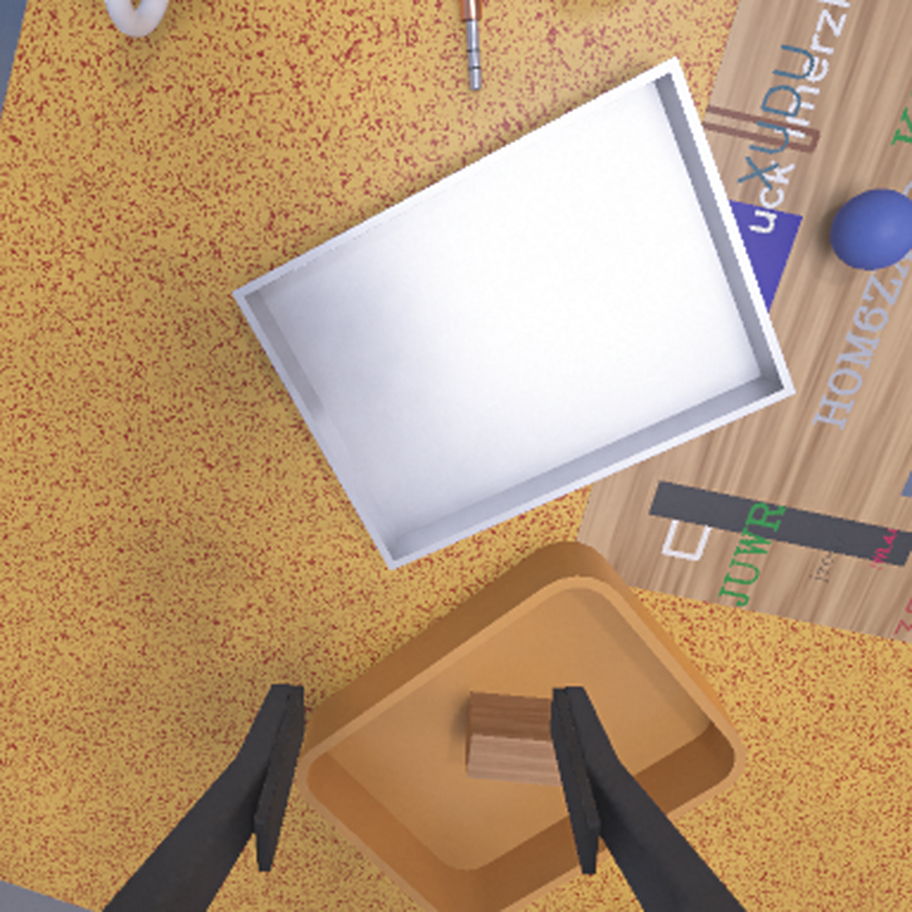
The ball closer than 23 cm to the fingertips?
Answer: no
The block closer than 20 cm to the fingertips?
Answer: no
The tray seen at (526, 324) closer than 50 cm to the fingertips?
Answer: yes
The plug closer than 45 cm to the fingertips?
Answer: yes
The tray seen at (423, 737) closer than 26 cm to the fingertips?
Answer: no
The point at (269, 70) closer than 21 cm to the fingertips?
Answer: no
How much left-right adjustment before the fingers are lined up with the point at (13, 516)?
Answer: About 24.6 cm left, I think.
